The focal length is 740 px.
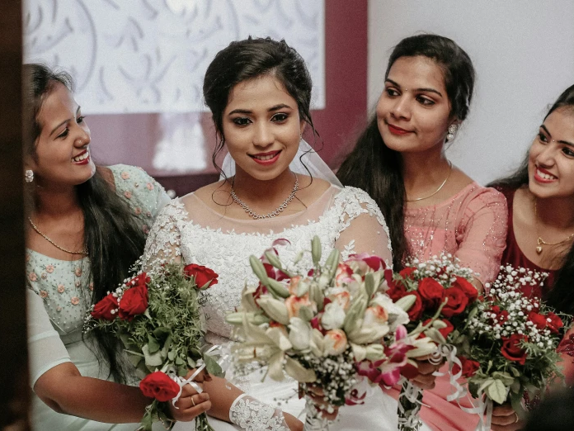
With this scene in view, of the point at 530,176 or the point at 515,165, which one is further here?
the point at 515,165

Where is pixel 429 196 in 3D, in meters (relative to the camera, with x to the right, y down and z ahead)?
(0.52, -0.07, 2.71)

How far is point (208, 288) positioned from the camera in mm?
2235

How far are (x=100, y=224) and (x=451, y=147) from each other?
2.08 meters

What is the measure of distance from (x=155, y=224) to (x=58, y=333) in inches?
18.4

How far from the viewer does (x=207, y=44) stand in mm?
4340

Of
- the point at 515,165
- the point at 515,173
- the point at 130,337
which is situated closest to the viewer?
the point at 130,337

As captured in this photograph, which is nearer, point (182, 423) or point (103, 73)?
point (182, 423)

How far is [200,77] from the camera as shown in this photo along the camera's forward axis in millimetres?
4356

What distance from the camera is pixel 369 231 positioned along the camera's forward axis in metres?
2.38

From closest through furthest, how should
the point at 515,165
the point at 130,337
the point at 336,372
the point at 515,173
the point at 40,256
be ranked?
the point at 336,372
the point at 130,337
the point at 40,256
the point at 515,173
the point at 515,165

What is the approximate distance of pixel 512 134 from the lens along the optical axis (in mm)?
3706

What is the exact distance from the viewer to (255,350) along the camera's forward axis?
1.62 metres

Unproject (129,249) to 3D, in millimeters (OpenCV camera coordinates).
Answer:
(-558, 121, 2592)

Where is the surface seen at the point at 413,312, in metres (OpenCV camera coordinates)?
(0.30, 0.23, 1.77)

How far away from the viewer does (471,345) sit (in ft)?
6.49

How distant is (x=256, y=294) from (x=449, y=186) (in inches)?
50.5

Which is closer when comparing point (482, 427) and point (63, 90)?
point (482, 427)

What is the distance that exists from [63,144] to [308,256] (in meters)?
0.89

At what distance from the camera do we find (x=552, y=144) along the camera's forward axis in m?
2.55

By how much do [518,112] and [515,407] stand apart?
2.04m

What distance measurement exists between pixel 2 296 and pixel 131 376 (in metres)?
1.83

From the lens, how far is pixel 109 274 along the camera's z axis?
250 centimetres
